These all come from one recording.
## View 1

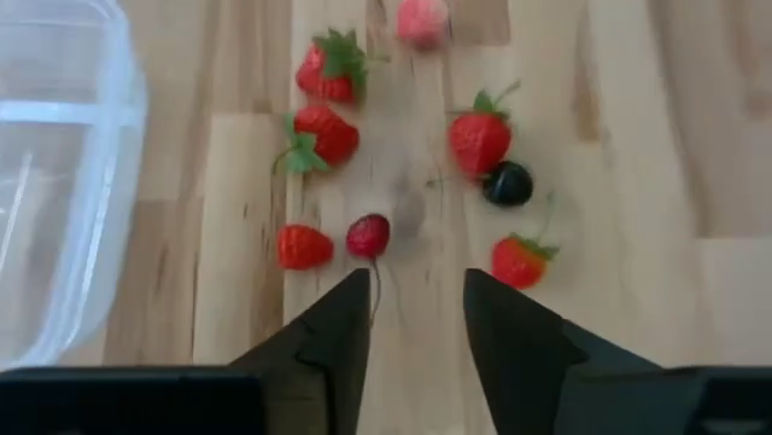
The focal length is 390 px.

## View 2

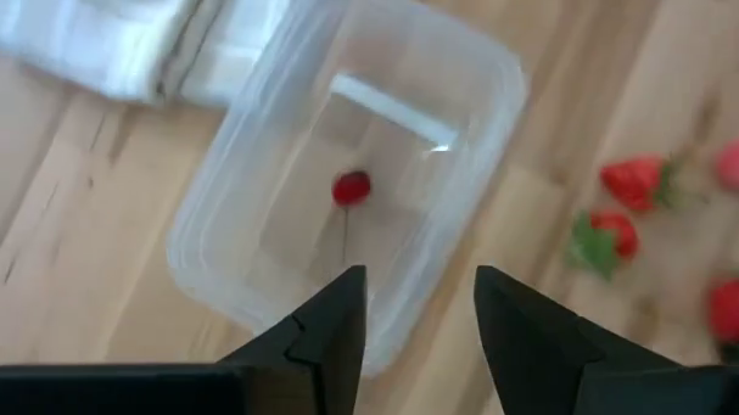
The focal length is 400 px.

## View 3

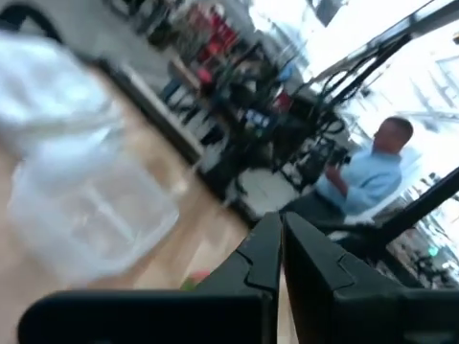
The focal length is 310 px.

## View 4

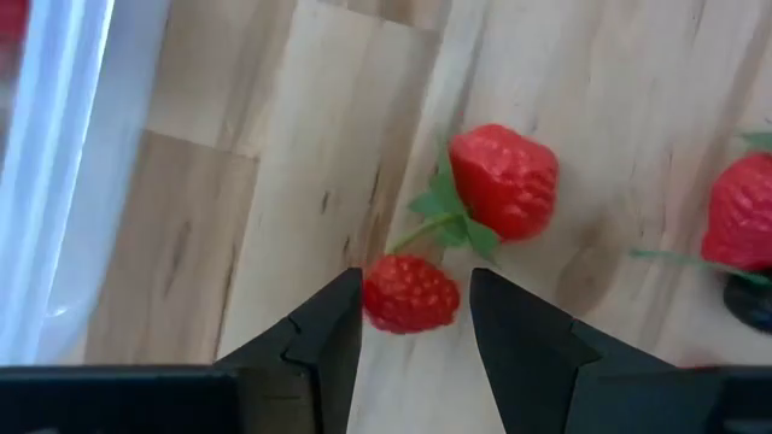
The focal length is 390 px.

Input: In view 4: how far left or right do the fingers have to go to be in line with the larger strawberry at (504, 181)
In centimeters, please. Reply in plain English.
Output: 2cm to the right.
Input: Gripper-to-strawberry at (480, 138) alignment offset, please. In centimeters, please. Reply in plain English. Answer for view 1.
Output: Just 4cm to the right and 3cm up.
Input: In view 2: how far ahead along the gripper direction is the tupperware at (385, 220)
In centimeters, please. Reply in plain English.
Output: It's 13cm.
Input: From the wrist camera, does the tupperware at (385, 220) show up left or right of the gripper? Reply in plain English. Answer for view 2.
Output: Left, I think.
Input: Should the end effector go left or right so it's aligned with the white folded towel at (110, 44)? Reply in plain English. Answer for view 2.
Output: That's left.
